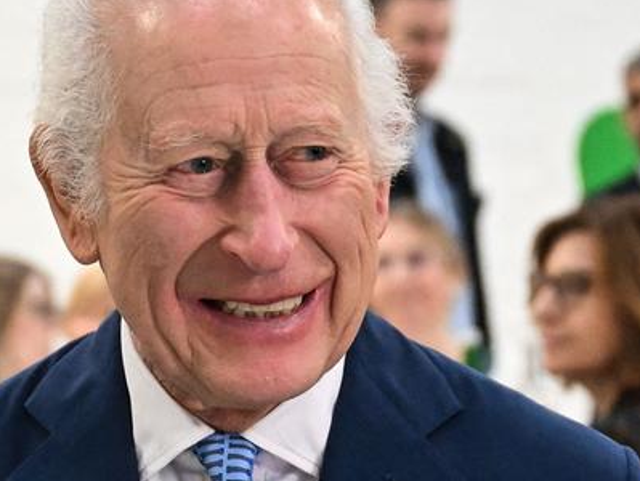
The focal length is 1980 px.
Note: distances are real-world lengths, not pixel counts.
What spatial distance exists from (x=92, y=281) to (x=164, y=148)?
11.8 ft

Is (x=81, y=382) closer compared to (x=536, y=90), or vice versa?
(x=81, y=382)

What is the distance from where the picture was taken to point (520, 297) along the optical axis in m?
7.13

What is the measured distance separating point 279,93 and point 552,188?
5.95m

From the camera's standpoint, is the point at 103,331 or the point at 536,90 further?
the point at 536,90

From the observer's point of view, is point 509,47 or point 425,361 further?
point 509,47

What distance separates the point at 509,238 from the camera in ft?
23.5

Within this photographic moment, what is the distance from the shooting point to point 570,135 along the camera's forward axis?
710cm

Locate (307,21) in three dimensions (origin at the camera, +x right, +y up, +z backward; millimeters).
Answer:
(-8, 142, -1286)

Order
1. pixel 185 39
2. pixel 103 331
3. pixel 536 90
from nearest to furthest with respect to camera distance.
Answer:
pixel 185 39, pixel 103 331, pixel 536 90

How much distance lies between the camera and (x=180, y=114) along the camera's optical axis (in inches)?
50.0

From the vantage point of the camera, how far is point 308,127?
1.27 m

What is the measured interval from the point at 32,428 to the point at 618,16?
598cm

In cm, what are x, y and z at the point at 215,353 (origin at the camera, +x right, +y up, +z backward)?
(-7, -7, -131)

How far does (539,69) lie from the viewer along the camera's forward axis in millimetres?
7180

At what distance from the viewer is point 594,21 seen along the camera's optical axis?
720 centimetres

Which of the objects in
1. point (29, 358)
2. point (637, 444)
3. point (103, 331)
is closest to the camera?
point (103, 331)

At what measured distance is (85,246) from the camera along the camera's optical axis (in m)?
1.40

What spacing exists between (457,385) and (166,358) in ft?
0.75

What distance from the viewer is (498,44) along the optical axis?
23.6ft

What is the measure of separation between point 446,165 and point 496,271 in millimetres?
1989

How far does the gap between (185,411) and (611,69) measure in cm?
593

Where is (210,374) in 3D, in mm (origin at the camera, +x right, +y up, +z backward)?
(-72, -89, -1311)
